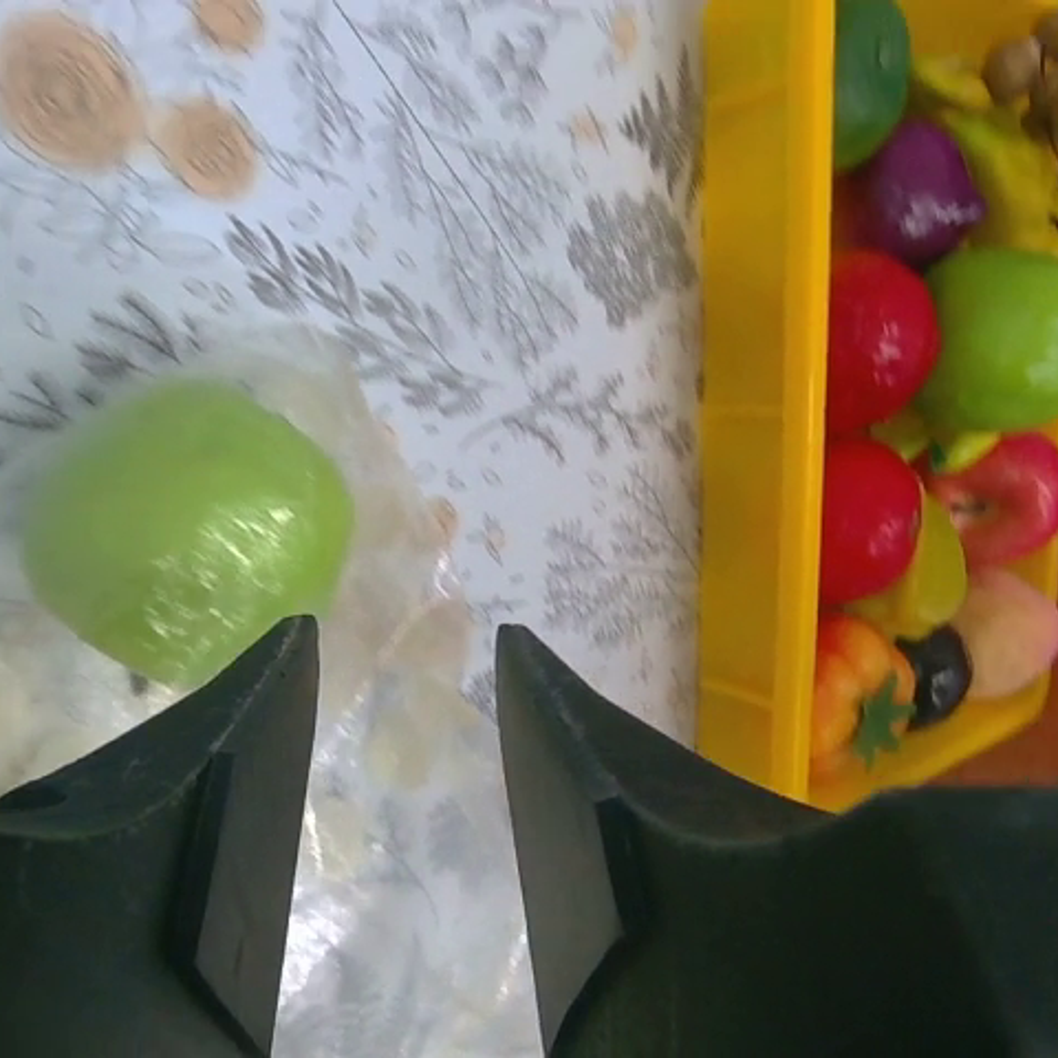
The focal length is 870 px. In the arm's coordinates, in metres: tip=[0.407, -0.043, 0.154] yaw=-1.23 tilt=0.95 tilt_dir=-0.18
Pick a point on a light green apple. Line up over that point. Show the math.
Light green apple: pixel (188, 523)
Going straight down, the gripper lands at: (253, 593)
Gap right in the image: about -0.015 m
Gap up in the image: about 0.016 m
Image right, in the arm's axes = (cos(yaw), sin(yaw)) = (cos(-1.23), sin(-1.23)) = (0.334, -0.942)
Image up, in the arm's axes = (-sin(yaw), cos(yaw)) = (0.942, 0.334)
Move = gap right * image right + gap up * image up = -0.015 * (0.334, -0.942) + 0.016 * (0.942, 0.334) = (0.010, 0.019) m
Goal = tip + move = (0.407, -0.043) + (0.010, 0.019) = (0.417, -0.024) m
Length of the move = sqrt(0.010^2 + 0.019^2) = 0.021 m
Lined up before the move (within 0.02 m)? 0.021 >= 0.02, so no
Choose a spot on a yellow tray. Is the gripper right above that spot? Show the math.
Yellow tray: pixel (765, 45)
Going straight down, the gripper lands at: (253, 593)
Gap right in the image: about 0.224 m
Gap up in the image: about 0.190 m
Image right, in the arm's axes = (cos(yaw), sin(yaw)) = (cos(-1.23), sin(-1.23)) = (0.334, -0.942)
Image up, in the arm's axes = (-sin(yaw), cos(yaw)) = (0.942, 0.334)
Move = gap right * image right + gap up * image up = 0.224 * (0.334, -0.942) + 0.190 * (0.942, 0.334) = (0.254, -0.148) m
Goal = tip + move = (0.407, -0.043) + (0.254, -0.148) = (0.661, -0.191) m
Length of the move = sqrt(0.254^2 + (-0.148)^2) = 0.294 m
Lined up (within 0.02 m)? 0.294 >= 0.02, so no
